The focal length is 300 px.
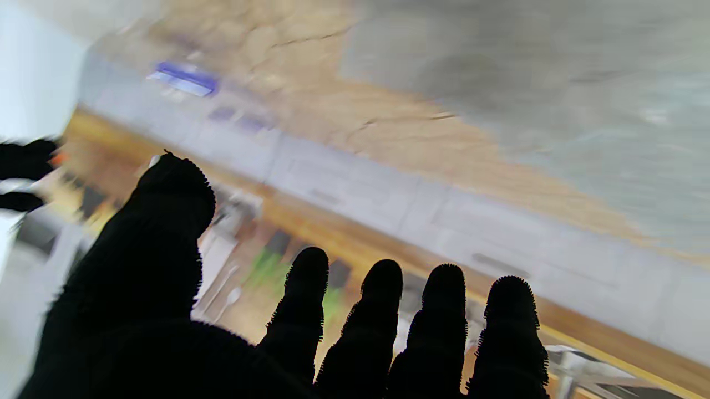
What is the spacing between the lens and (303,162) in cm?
67.8

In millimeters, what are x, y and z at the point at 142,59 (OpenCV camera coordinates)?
(-439, -323, 646)

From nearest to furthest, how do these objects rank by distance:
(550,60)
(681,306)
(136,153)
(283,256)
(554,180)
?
(550,60), (554,180), (681,306), (283,256), (136,153)

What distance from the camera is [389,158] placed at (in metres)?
0.52

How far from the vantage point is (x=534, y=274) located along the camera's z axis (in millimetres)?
433

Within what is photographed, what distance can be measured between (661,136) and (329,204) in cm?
49.5

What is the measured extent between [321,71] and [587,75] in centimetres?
23.4

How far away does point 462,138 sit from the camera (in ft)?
1.06

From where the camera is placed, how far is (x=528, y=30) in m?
0.16

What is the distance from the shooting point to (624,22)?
0.14m

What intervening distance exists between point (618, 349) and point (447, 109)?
1.204 ft

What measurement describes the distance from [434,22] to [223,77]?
416 millimetres

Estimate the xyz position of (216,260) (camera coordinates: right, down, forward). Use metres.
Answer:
(-0.305, 0.117, 0.704)

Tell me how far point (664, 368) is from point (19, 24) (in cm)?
147.6

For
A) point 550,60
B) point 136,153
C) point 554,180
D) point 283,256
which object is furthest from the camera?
point 136,153

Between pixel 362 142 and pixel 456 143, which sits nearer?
pixel 456 143

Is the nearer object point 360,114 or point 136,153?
point 360,114

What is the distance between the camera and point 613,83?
0.17 m

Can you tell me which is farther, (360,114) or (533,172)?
(360,114)

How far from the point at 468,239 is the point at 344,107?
0.28 meters

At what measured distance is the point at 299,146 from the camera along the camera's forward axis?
69.1 cm

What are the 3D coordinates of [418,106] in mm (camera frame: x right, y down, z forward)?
(70, -102, 299)

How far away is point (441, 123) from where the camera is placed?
12.37 inches
